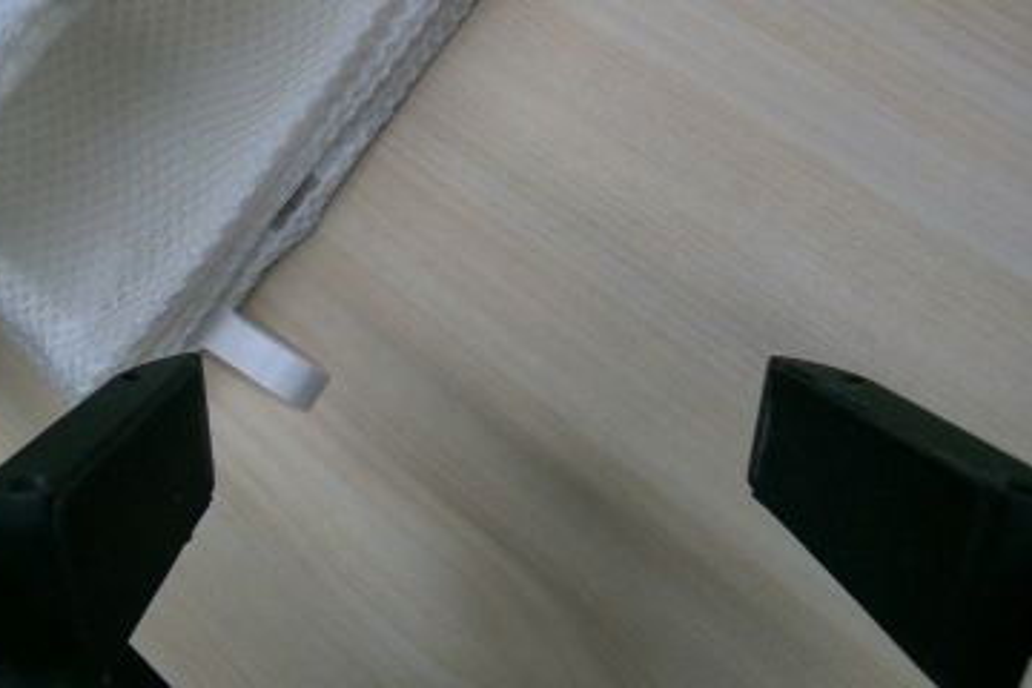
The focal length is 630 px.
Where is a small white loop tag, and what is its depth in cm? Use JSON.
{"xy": [265, 368], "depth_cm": 14.9}
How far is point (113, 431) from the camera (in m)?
0.069
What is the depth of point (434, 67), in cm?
15.4
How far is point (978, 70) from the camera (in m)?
0.133
